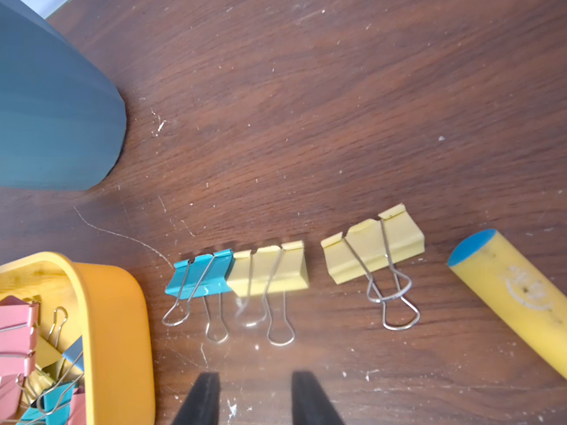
To pick up the blue clip near x=190, y=270, how wide is it across?
Answer:
About 28 mm
Depth estimate for the yellow binder clip near x=377, y=243, please.
Answer:
About 162 mm
What is the distance between the camera and the pink clip near x=11, y=313?
Answer:
About 252 mm
